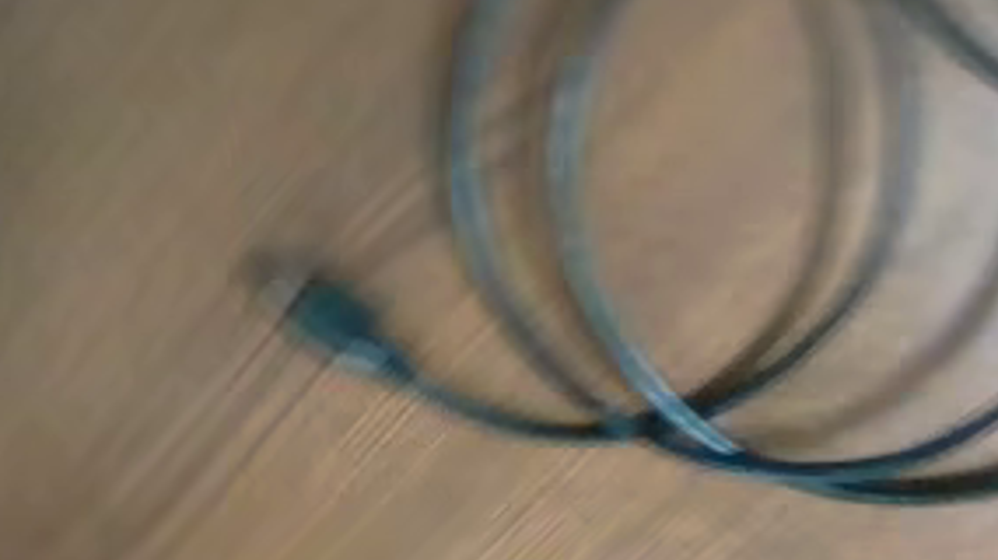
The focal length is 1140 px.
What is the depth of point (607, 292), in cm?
33.1
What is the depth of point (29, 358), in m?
0.370
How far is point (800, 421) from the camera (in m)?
0.329
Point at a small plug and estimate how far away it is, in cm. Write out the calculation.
Position in the image: (330, 320)
Edges: (252, 270), (415, 372)
Apparent size = √((415 − 252)² + (372 − 270)²) = 192 px
Actual size ≈ 5.9 cm
Depth = focal length × actual size / apparent size = 1140 × 5.9 / 192 = 35.0 cm
